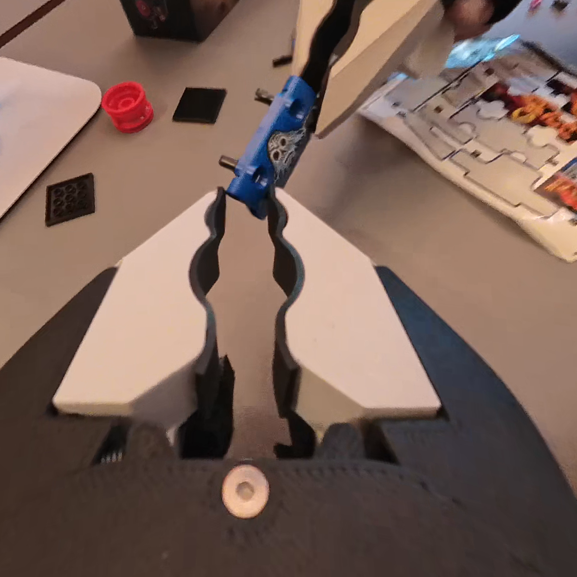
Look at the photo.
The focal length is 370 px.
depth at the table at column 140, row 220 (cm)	21.5
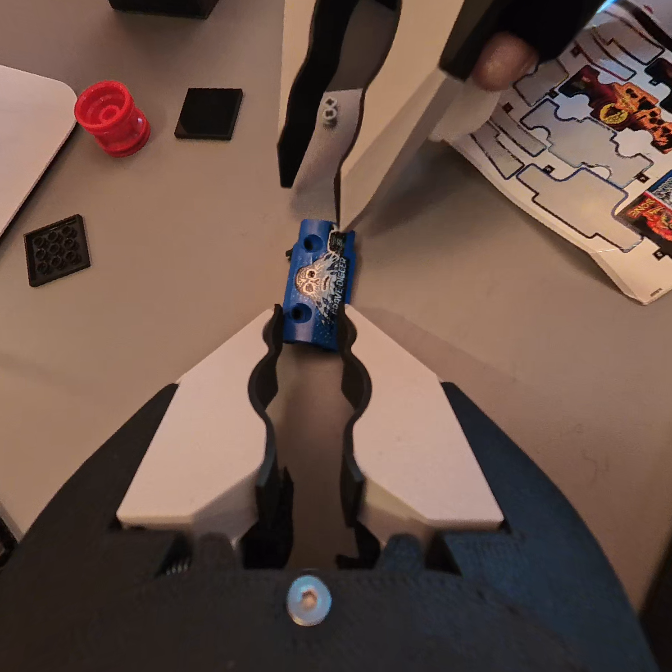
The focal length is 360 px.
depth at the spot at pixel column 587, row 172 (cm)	17.0
